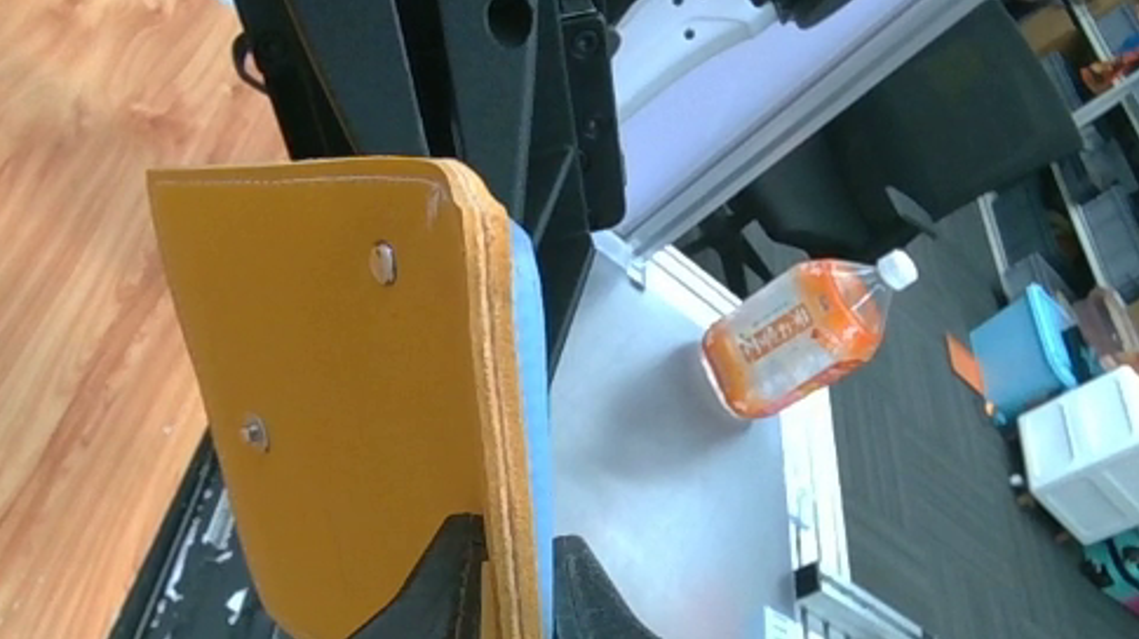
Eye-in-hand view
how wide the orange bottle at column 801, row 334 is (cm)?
Approximately 10.2 cm.
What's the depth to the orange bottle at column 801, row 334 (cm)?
Approximately 87.9 cm.
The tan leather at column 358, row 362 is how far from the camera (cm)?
Approximately 15.5 cm.
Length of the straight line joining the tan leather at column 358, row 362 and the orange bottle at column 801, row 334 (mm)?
Approximately 774 mm.
